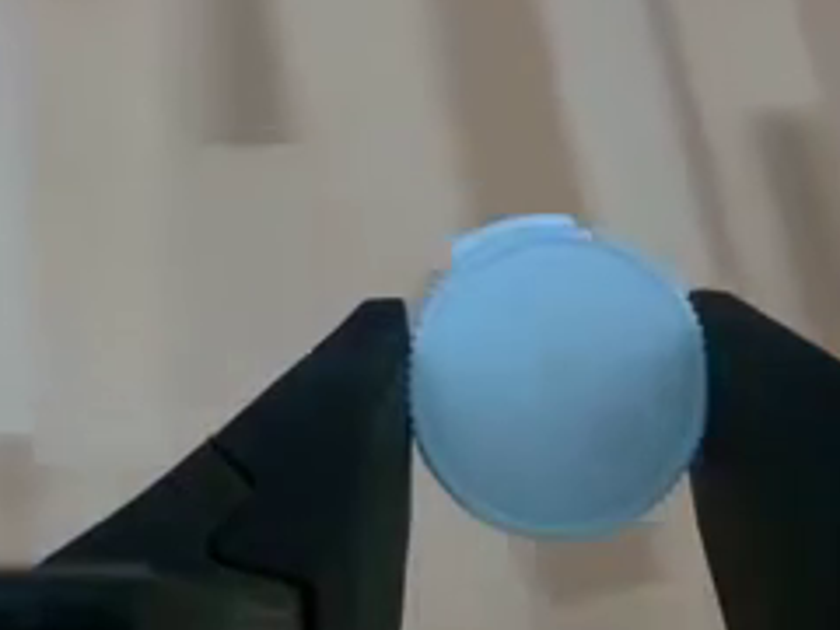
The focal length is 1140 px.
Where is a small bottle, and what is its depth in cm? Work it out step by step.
Position in the image: (554, 383)
Endpoints: (560, 215), (560, 537)
Size in pixels = 537 − 215 = 322 px
Actual size ≈ 2.7 cm
Depth = focal length × actual size ÷ size in pixels = 1140 × 2.7 ÷ 322 = 9.6 cm
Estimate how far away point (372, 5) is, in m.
0.39
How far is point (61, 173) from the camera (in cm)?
36.1
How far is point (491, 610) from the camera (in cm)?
31.9
